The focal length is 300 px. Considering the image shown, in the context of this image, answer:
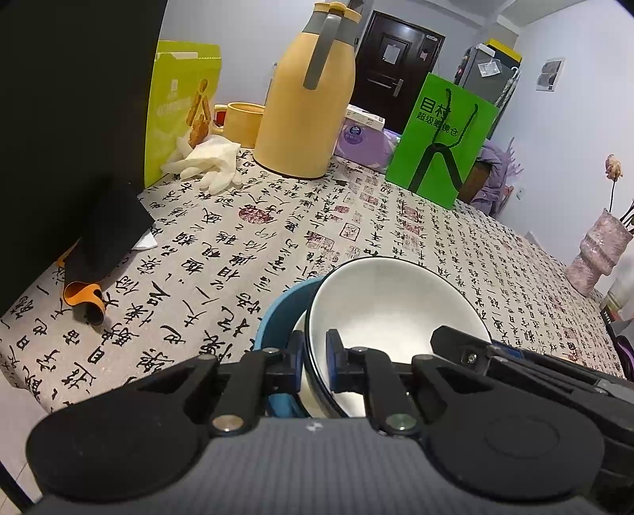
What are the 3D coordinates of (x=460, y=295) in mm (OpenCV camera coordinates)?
(90, 20, 169)

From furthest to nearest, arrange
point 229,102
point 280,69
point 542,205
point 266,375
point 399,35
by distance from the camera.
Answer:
1. point 399,35
2. point 229,102
3. point 542,205
4. point 280,69
5. point 266,375

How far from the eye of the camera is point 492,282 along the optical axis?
450mm

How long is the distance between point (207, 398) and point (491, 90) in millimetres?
3485

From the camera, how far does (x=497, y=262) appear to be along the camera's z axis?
52.7cm

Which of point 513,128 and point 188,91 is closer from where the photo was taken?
point 188,91

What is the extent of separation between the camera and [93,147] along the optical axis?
0.220 metres

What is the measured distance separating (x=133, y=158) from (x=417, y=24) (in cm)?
514.9

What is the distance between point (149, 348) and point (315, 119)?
0.414m

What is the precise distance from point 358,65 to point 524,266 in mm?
4796

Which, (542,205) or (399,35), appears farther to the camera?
(399,35)

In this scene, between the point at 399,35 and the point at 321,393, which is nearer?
the point at 321,393

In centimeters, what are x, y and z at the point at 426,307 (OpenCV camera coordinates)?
(7.1, 2.8, 17.9)

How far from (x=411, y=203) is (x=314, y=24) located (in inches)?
15.76

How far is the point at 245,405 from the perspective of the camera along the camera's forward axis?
6.6 cm

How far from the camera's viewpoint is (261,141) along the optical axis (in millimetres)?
496

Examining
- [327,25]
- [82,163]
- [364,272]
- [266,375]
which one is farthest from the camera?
[327,25]

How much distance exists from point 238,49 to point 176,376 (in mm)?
3250

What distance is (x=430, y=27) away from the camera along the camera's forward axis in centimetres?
333.0

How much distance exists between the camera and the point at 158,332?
8.38 inches

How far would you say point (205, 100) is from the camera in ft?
1.402

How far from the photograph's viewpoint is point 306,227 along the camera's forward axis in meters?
0.395

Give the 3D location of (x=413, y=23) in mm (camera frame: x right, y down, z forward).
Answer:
(1558, -3845, 3389)
